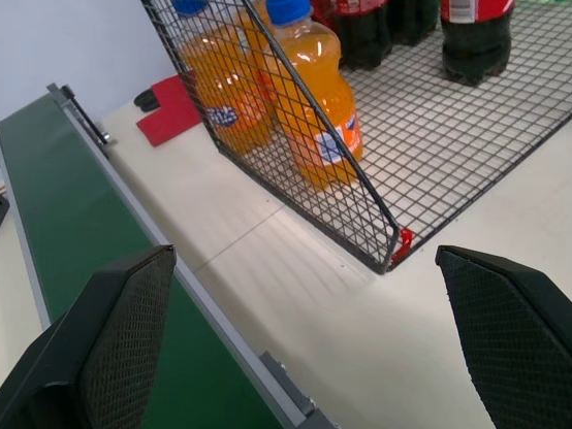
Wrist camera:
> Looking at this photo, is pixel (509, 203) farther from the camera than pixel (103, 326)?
Yes.
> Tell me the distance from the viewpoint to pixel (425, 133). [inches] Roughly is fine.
Approx. 15 inches.
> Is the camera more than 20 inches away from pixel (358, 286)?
No.
